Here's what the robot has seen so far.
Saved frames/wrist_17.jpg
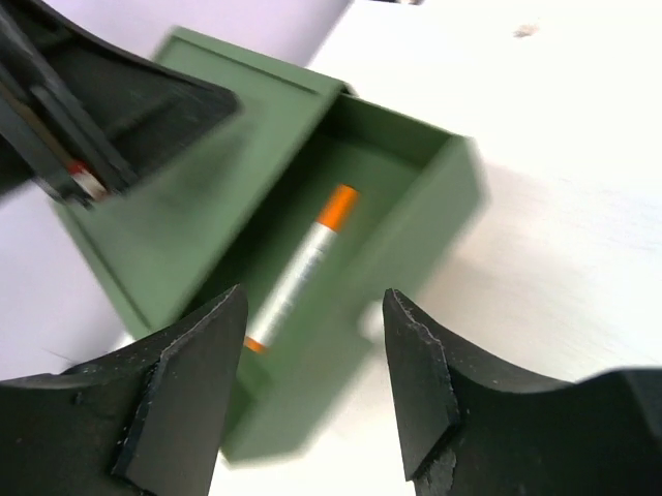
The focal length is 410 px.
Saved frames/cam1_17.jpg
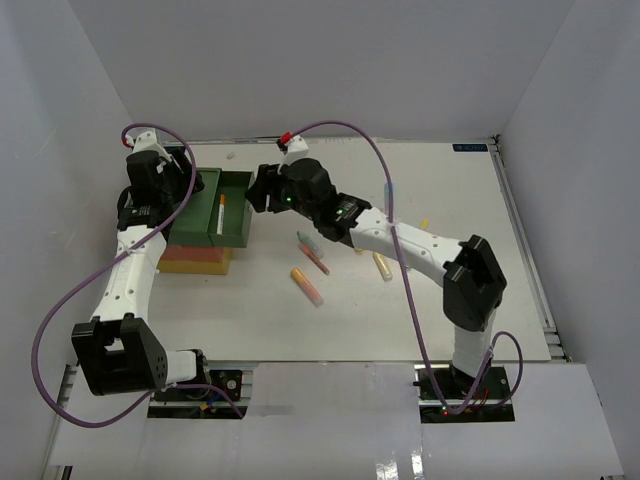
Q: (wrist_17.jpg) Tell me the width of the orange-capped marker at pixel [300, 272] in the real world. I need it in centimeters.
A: 2 cm
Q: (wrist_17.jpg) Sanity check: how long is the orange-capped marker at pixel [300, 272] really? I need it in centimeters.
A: 13 cm
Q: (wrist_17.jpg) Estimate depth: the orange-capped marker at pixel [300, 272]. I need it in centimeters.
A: 27 cm
